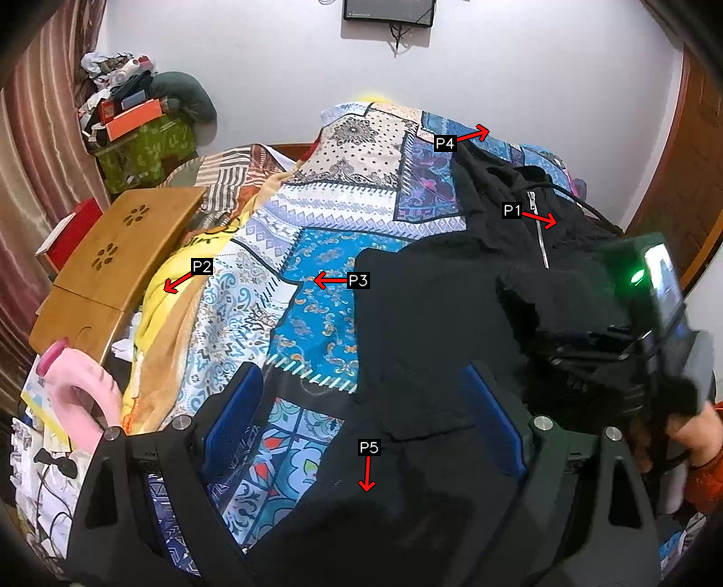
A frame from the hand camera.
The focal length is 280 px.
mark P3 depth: 35.6 centimetres
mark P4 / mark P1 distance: 121.9 centimetres
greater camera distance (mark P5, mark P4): mark P4
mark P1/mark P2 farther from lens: mark P1
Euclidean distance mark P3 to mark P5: 25.6 centimetres
